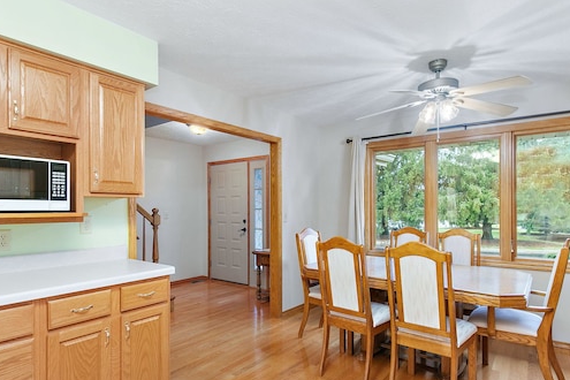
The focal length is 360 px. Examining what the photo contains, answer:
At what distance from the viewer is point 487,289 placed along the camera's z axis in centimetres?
235

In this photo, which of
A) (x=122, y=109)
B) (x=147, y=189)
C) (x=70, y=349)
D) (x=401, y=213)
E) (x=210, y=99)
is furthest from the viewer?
(x=147, y=189)

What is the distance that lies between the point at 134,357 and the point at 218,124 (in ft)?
7.05

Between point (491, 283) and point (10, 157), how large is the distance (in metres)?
3.05

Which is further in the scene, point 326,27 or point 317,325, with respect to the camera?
point 317,325

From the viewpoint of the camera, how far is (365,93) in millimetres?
3620

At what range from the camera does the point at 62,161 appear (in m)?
2.01

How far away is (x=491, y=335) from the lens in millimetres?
2415

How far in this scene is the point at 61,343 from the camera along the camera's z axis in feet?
5.51

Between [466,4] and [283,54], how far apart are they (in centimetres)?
121

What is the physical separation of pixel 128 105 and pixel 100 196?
2.01ft

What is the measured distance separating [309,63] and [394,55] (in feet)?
2.11

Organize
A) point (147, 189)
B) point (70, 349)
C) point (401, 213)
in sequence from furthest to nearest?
point (147, 189), point (401, 213), point (70, 349)

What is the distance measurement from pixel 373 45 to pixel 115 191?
6.56ft

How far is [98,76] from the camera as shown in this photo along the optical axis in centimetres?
217

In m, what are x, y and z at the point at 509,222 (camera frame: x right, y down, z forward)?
(2.27, 0.34, 3.65)

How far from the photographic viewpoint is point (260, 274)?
5.07 m

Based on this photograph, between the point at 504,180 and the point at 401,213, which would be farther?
the point at 401,213

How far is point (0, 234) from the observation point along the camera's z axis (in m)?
1.98

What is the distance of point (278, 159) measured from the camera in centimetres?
427

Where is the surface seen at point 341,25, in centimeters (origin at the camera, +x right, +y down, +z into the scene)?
(35, -103, 231)

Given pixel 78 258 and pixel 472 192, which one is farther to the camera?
pixel 472 192

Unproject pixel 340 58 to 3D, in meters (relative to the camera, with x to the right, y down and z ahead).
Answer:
(0.42, -1.00, 2.78)
